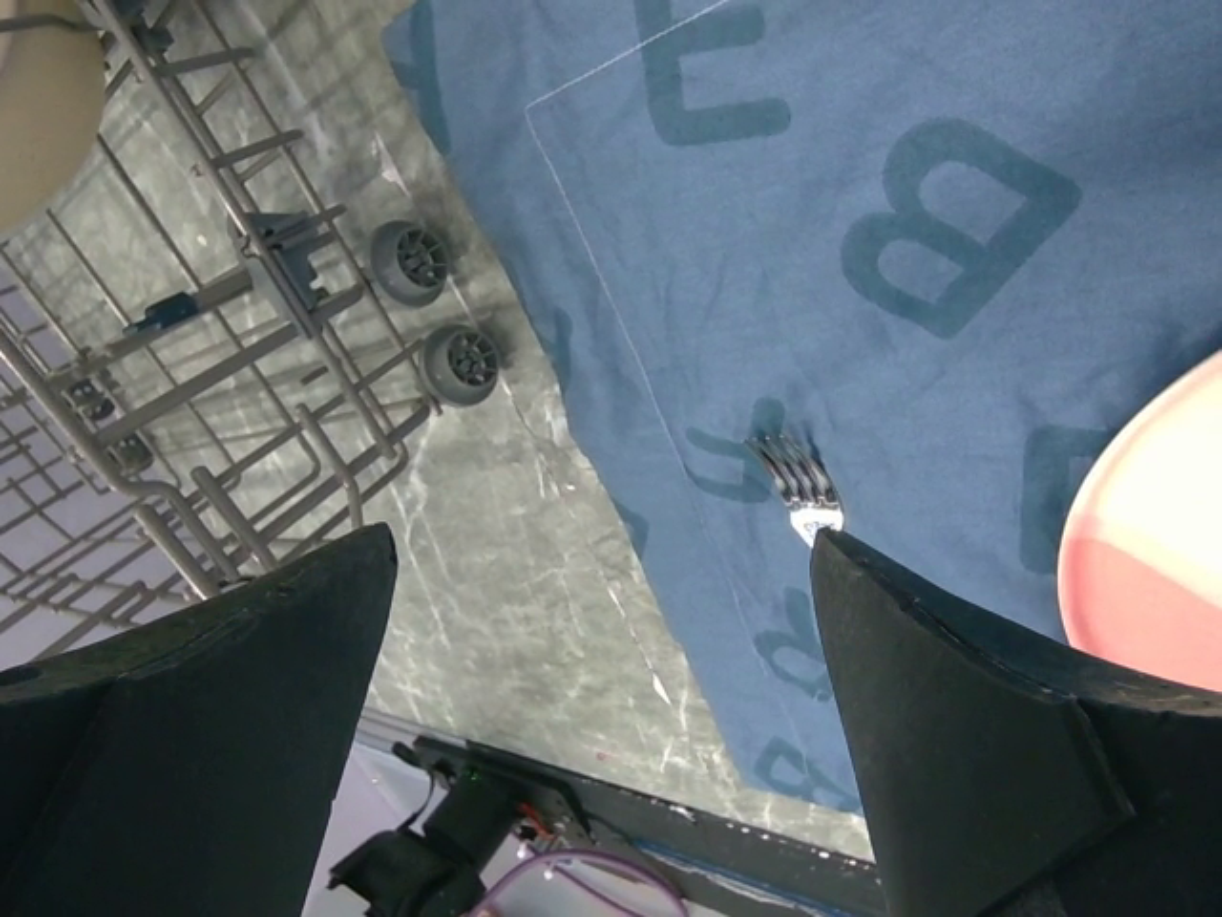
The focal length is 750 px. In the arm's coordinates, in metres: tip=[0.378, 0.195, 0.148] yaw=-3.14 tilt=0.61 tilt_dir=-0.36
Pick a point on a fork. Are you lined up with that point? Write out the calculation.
Fork: pixel (808, 495)
Spot straight below the gripper: (833, 302)
Offset right in the picture ≈ 0.004 m
Offset up in the picture ≈ -0.079 m
Picture right, in the arm's axes = (cos(yaw), sin(yaw)) = (cos(-3.14), sin(-3.14)) = (-1.000, -0.002)
Picture up, in the arm's axes = (-sin(yaw), cos(yaw)) = (0.002, -1.000)
Move = offset right × picture right + offset up × picture up = 0.004 × (-1.000, -0.002) + (-0.079) × (0.002, -1.000) = (-0.004, 0.079) m
New position = tip + move = (0.378, 0.195) + (-0.004, 0.079) = (0.374, 0.274) m
Length of the move = √((-0.004)² + 0.079²) = 0.079 m
Lined up (within 0.02 m)? 0.079 ≥ 0.02, so no
